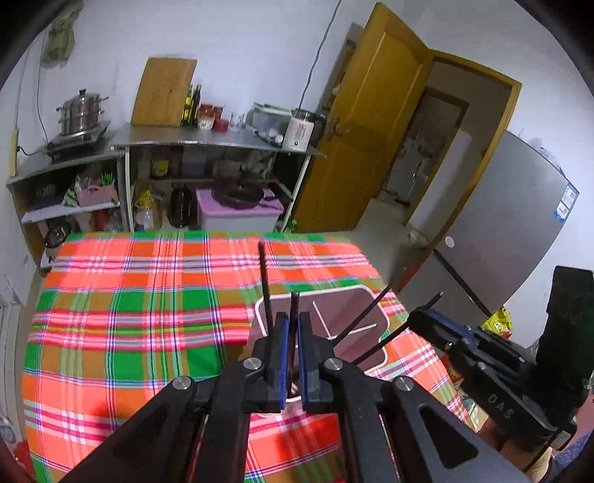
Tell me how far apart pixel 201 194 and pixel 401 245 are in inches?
84.51

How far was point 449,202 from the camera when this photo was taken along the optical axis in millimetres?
2305

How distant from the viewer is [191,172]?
1.287 meters

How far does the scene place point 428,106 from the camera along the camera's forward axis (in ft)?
7.915

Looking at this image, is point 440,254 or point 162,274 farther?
point 440,254

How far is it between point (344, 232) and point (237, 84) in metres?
1.627

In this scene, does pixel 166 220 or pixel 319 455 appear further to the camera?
pixel 166 220

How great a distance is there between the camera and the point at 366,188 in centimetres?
191.5

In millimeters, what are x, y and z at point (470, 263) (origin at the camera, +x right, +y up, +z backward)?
(870, -16, -880)

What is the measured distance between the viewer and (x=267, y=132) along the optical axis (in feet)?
4.170

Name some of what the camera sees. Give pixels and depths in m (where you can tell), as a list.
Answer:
- steel counter [208, 138]: 0.996 m
- yellow door [364, 123]: 1.369 m
- black chopstick [295, 303]
- grey fridge [512, 230]
- pink divided utensil holder [369, 296]

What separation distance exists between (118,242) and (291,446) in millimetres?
478

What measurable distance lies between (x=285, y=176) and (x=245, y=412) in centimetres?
162.9

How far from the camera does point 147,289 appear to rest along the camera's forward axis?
31.9cm

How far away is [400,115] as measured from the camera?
1450 mm

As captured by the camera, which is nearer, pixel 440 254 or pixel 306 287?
pixel 306 287

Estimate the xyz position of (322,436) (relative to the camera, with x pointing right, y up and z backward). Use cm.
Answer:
(3.7, -23.9, -24.1)

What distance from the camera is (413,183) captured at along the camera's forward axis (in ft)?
11.543
